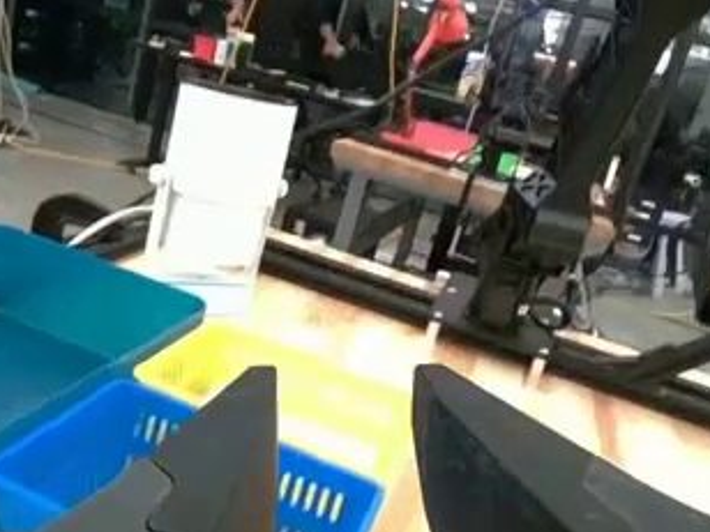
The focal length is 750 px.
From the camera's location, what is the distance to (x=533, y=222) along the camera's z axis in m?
0.709

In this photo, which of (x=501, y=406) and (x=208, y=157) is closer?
(x=501, y=406)

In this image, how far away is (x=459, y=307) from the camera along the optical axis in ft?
2.611

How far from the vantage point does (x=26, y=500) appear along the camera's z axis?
0.916 feet

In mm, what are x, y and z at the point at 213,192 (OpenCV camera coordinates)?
(-122, -63, 631)

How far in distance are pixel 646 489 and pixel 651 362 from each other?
0.728m

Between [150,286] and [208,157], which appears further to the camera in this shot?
[208,157]

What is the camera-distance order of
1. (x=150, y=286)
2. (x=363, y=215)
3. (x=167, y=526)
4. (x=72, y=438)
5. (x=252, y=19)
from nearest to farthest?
(x=167, y=526) < (x=72, y=438) < (x=150, y=286) < (x=363, y=215) < (x=252, y=19)

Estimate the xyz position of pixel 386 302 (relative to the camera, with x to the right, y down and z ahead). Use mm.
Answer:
(31, 39, 796)

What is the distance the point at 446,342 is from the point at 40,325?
397mm

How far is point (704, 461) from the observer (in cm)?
66.1

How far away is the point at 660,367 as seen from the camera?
0.745 meters

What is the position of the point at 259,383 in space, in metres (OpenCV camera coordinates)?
(-0.013, 0.015, 0.097)

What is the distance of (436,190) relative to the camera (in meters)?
1.792

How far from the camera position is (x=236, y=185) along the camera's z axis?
63.4 centimetres

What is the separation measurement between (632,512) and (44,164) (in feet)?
14.253

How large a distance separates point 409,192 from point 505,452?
1866 mm

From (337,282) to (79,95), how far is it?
12.850ft

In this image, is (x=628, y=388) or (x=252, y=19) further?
(x=252, y=19)

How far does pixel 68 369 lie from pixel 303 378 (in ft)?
0.531

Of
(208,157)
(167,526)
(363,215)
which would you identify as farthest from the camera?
(363,215)

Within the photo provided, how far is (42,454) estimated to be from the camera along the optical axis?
32.2 cm

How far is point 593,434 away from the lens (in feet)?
2.133
